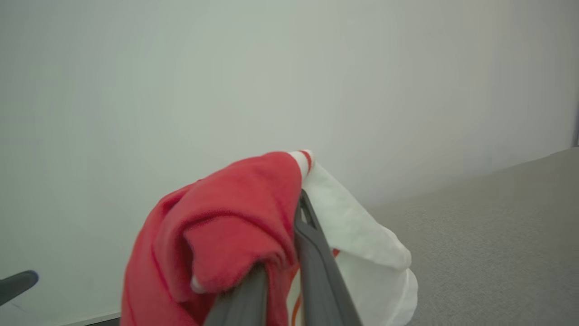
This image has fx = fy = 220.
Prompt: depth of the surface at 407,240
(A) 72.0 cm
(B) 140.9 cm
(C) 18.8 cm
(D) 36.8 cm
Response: D

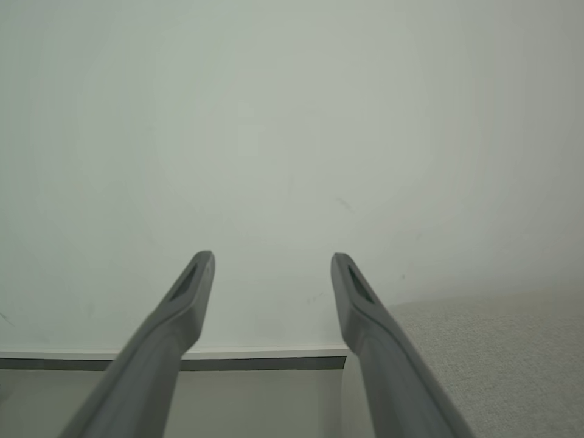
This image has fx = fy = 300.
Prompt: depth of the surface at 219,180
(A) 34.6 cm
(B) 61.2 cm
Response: B

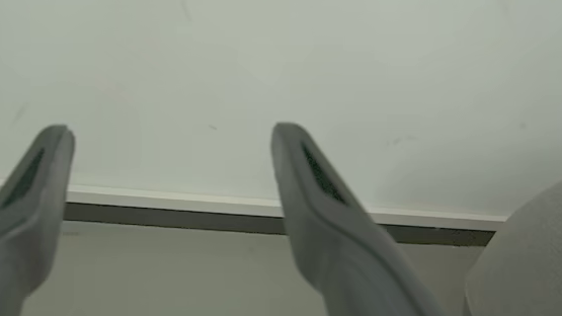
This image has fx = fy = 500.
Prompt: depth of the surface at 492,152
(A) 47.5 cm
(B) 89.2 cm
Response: B

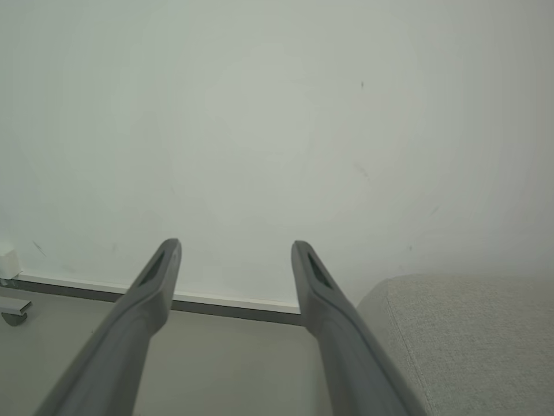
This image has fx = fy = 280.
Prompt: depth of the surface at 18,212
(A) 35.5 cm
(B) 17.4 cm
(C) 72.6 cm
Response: C

